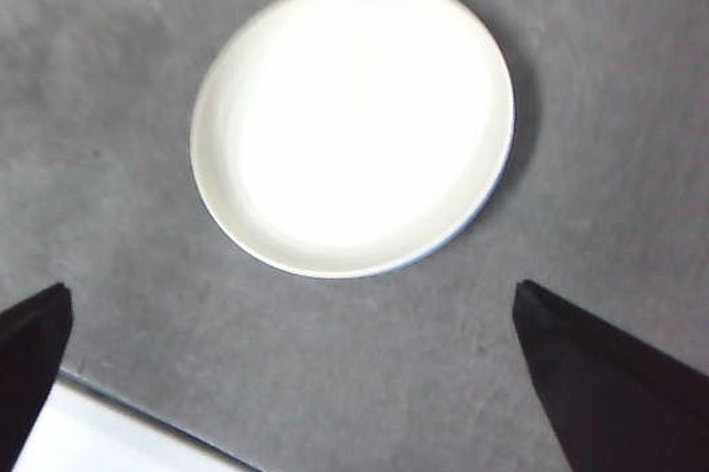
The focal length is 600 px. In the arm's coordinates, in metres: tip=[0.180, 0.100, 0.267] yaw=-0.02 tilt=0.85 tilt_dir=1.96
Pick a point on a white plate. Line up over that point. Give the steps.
White plate: at (351, 122)
Spot straight below the gripper: (474, 369)
Error right in the image ~ -0.060 m
Error up in the image ~ 0.155 m
Image right, in the arm's axes = (cos(yaw), sin(yaw)) = (cos(-0.02), sin(-0.02)) = (1.000, -0.020)
Image up, in the arm's axes = (-sin(yaw), cos(yaw)) = (0.020, 1.000)
Move = error right * image right + error up * image up = -0.060 * (1.000, -0.020) + 0.155 * (0.020, 1.000) = (-0.057, 0.156) m
New position = tip + move = (0.180, 0.100) + (-0.057, 0.156) = (0.123, 0.256) m
Distance to move = sqrt((-0.057)**2 + 0.156**2) = 0.166 m
Lined up to begin with (within 0.02 m)? 0.166 >= 0.02, so no
